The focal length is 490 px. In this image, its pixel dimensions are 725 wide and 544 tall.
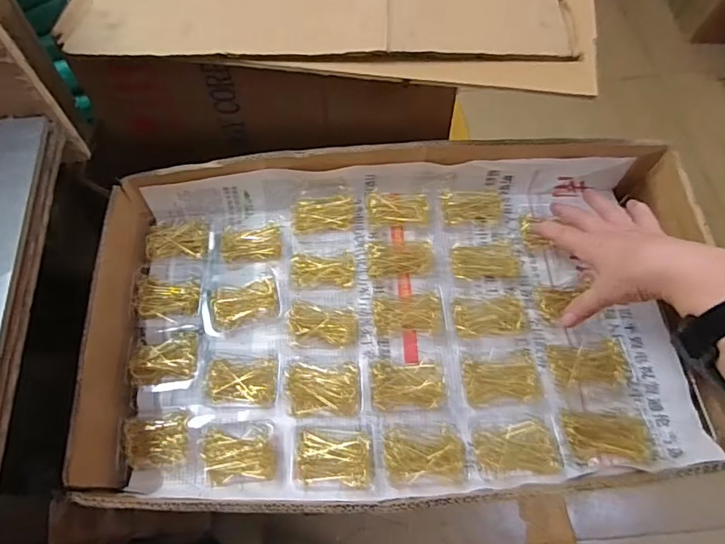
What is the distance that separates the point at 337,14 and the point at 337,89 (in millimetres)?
100

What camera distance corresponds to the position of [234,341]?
0.510m

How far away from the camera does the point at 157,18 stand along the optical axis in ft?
1.702

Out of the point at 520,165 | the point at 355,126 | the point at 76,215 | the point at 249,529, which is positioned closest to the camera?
the point at 520,165

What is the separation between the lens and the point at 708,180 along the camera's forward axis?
1.538m

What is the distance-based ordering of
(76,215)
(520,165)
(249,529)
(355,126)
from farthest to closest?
1. (249,529)
2. (76,215)
3. (355,126)
4. (520,165)

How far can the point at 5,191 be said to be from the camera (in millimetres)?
420

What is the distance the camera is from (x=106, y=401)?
0.459 m

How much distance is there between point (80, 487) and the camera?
16.01 inches

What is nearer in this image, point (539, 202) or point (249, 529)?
point (539, 202)

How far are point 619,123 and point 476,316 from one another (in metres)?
1.337

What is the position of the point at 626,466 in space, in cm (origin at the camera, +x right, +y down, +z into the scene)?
(23.3, 17.3, 44.5)

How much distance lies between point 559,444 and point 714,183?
1.454m

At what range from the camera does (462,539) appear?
3.305 ft

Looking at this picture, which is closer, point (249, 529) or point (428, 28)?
point (428, 28)

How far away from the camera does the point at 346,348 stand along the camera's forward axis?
0.496 metres

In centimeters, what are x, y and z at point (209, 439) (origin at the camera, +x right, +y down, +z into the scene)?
(-15.2, 16.6, 46.3)

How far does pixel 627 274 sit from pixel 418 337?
0.641 ft

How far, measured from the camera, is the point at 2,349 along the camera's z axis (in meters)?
0.363

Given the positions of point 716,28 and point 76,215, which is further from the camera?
point 716,28

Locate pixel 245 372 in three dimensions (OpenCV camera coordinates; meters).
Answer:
(-0.120, 0.103, 0.484)

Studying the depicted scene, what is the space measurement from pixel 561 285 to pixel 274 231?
319mm

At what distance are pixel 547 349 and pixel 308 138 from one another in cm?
39.9
